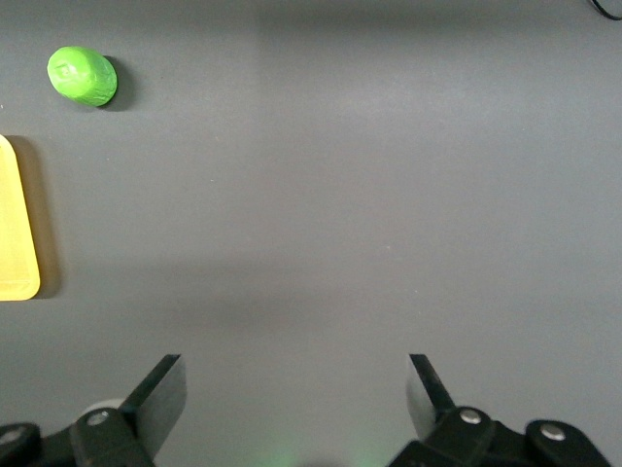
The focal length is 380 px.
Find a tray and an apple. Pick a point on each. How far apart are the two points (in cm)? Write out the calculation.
Tray: at (16, 233), depth ≈ 60.4 cm
Apple: at (83, 75), depth ≈ 49.3 cm
Gap in the image plane ≈ 27.5 cm
Depth gap = 60.4 - 49.3 = 11.1 cm
Distance = √(gap in the image plane² + depth gap²) = √(27.5² + 11.1²) = 29.7 cm
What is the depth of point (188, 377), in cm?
65.3
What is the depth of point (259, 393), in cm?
65.6
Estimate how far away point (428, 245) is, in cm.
59.1
